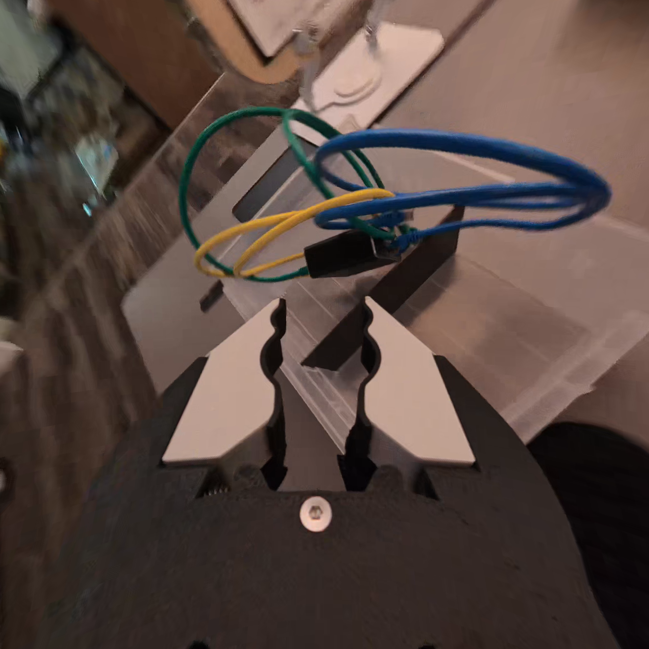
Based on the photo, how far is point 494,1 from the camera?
14.71 inches

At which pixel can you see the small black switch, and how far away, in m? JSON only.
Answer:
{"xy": [345, 254], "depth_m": 0.222}

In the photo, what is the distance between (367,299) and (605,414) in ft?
0.73

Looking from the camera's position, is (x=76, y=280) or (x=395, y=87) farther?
(x=76, y=280)

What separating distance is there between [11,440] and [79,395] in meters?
0.77

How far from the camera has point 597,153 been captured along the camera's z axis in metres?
0.27

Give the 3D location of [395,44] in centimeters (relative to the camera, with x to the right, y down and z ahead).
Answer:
(10.9, -43.1, 41.8)

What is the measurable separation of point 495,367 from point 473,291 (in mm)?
77

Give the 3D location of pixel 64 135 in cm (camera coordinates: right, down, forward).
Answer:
(-322.7, -234.3, 337.4)

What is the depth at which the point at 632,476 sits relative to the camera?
0.18 m

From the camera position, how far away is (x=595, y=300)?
23.2cm

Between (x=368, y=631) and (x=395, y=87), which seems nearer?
(x=368, y=631)

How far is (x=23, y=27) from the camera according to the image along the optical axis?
13.481ft

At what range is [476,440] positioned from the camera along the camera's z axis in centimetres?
6.6

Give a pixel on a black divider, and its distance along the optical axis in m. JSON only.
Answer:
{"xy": [404, 291], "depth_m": 0.276}

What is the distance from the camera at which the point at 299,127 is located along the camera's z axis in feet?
1.47

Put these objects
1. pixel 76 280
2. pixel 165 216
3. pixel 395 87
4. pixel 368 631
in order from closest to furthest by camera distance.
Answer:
pixel 368 631
pixel 395 87
pixel 165 216
pixel 76 280

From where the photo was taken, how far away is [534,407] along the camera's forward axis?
0.20m

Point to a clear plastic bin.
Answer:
(491, 351)

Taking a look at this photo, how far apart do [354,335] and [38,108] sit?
7.02 m
